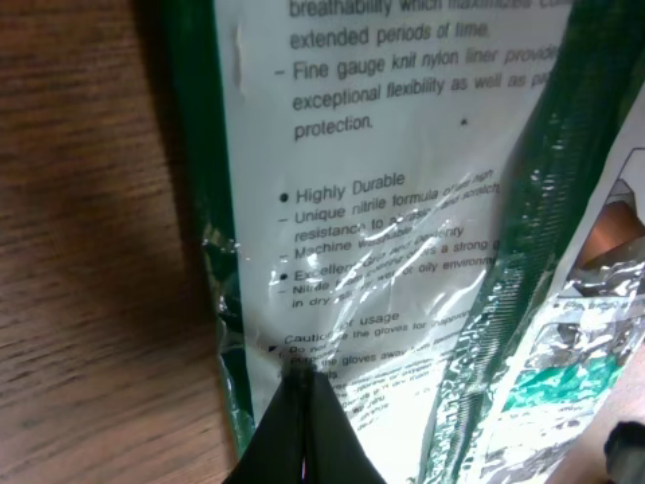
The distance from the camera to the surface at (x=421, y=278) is 0.089 meters.
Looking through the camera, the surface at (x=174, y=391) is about 0.083 meters away.
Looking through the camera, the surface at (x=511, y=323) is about 0.105 meters away.
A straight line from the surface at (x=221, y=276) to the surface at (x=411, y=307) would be 0.041 meters long.
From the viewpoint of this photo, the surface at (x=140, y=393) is 0.079 meters away.
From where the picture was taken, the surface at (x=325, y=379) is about 0.090 meters away.
